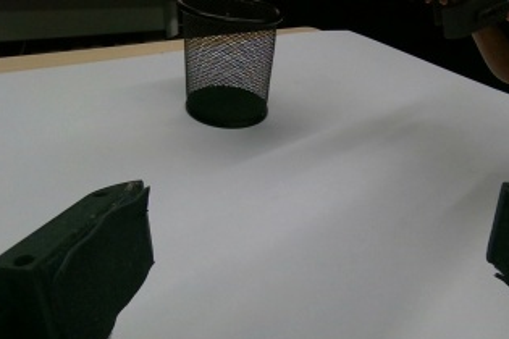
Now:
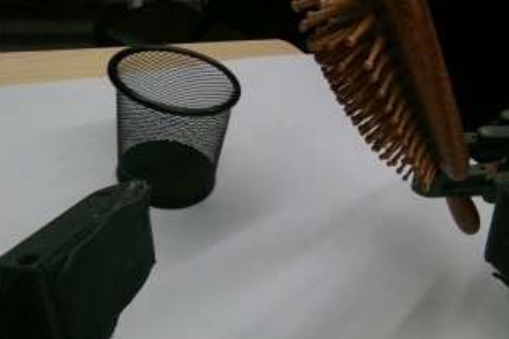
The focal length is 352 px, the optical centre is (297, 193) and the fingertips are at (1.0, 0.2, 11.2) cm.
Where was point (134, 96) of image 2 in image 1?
[198, 13]
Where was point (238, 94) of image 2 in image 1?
[282, 15]
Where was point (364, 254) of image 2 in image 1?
[403, 153]
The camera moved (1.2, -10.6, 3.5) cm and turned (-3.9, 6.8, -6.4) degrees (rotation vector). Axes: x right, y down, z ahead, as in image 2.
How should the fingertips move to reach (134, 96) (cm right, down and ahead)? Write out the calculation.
In image 1: (198, 13)
Lens distortion: small
With the camera's turn undone = (198, 13) rotated by (3.9, -6.8, 6.4) degrees = (170, -40)
Parallax in y = -40 - 96 = -136 px
Pixels from centre = -40 - 193 = -233 px
Depth = (focal length * move down - pixels from centre * move ahead) / parallax = (352 * (-10.6) - (-233) * 3.5) / (-136) = (-3731.2 - (-815.5)) / (-136) = -2915.7 / (-136) = 21.4 cm
Right of the camera = (x - centre x) * depth / focal length = (134 - 297) * 21.4 / 352 = -9.9 cm
Down from the camera = (y - centre y) * depth / focal length = (96 - 193) * 21.4 / 352 = -5.9 cm
Offset = (right, down, depth) - fingertips = (-9.9, -5.9, 21.4) - (1.0, 0.2, 11.2) = (-10.9, -6.1, 10.2) cm
Is that point where the fingertips would close? no
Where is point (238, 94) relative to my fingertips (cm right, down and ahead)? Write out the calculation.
In image 1: (282, 15)
Lens distortion: small
With the camera's turn undone = (282, 15) rotated by (3.9, -6.8, 6.4) degrees = (261, -21)
Parallax in y = -21 - 94 = -115 px
Pixels from centre = -21 - 193 = -214 px
Depth = (focal length * move down - pixels from centre * move ahead) / parallax = (352 * (-10.6) - (-214) * 3.5) / (-115) = (-3731.2 - (-749)) / (-115) = -2982.2 / (-115) = 25.9 cm
Right of the camera = (x - centre x) * depth / focal length = (238 - 297) * 25.9 / 352 = -4.3 cm
Down from the camera = (y - centre y) * depth / focal length = (94 - 193) * 25.9 / 352 = -7.3 cm
Offset = (right, down, depth) - fingertips = (-4.3, -7.3, 25.9) - (1.0, 0.2, 11.2) = (-5.3, -7.5, 14.7) cm
Is that point where the fingertips would close? no
